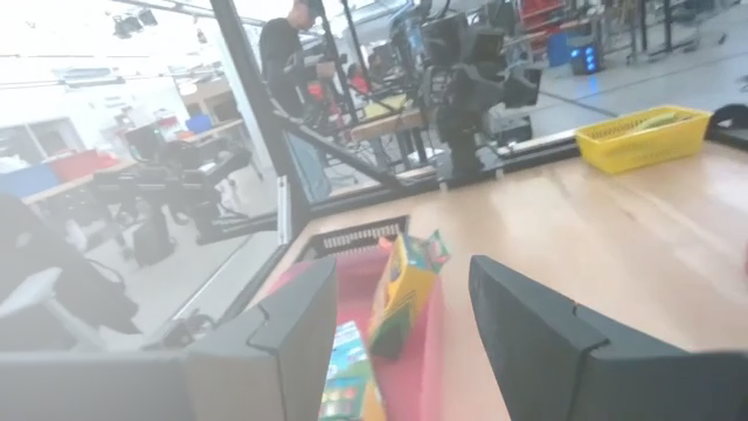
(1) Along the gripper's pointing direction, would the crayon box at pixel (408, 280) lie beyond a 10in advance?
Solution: no
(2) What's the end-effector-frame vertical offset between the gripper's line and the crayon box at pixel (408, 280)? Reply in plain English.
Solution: You need 4.6in down.
